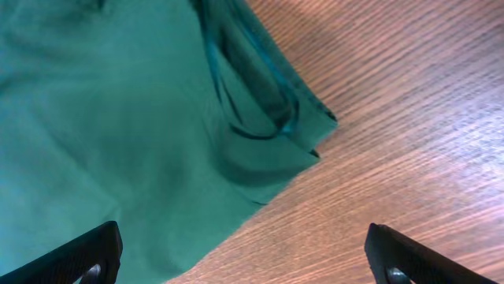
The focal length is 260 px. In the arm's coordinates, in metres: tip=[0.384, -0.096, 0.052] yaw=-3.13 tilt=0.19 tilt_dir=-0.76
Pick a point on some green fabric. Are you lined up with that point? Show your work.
Green fabric: at (123, 151)
Spot straight below the gripper: (264, 169)
Offset right in the picture ≈ -0.093 m
Offset up in the picture ≈ 0.006 m
Picture right, in the arm's axes = (cos(yaw), sin(yaw)) = (cos(-3.13), sin(-3.13)) = (-1.000, -0.012)
Picture up, in the arm's axes = (-sin(yaw), cos(yaw)) = (0.012, -1.000)
Move = offset right · picture right + offset up · picture up = -0.093 · (-1.000, -0.012) + 0.006 · (0.012, -1.000) = (0.093, -0.005) m
Goal = tip + move = (0.384, -0.096) + (0.093, -0.005) = (0.477, -0.101) m
Distance to move = √(0.093² + (-0.005)²) = 0.093 m
Lined up (within 0.02 m)? 0.093 ≥ 0.02, so no
